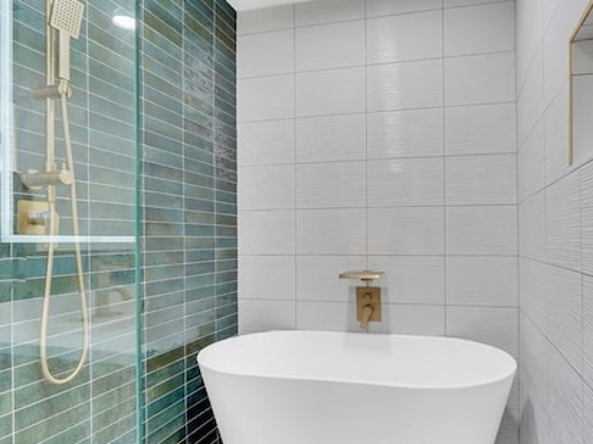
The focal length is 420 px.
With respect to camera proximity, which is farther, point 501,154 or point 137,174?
point 501,154

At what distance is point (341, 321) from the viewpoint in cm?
237

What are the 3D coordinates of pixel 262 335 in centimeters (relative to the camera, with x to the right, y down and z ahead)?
(-17, 62, 233)

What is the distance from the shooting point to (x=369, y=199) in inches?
92.3

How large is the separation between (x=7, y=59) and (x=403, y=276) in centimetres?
183

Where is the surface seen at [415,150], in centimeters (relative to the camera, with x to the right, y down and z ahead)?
(66, -39, 227)

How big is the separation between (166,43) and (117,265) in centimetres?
118

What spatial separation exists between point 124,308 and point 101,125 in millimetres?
585

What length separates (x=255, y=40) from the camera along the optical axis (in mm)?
2666

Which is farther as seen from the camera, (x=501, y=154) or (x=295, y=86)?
(x=295, y=86)

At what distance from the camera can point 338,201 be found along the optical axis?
2.41 metres

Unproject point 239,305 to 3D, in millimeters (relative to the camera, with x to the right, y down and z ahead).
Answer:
(-324, 505, 2613)

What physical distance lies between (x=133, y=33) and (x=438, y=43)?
1541mm

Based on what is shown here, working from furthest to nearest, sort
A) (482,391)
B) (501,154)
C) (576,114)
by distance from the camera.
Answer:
(501,154)
(482,391)
(576,114)

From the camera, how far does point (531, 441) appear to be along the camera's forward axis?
1.66m

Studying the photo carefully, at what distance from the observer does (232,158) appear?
8.63 ft

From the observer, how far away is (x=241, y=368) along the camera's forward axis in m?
2.19

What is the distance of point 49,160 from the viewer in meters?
1.38

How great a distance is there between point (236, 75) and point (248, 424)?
1978 millimetres

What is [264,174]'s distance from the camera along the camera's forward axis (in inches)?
102

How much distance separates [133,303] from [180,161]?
3.09 ft

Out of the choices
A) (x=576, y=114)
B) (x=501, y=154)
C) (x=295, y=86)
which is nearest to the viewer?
(x=576, y=114)

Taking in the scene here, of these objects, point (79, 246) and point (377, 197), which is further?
point (377, 197)
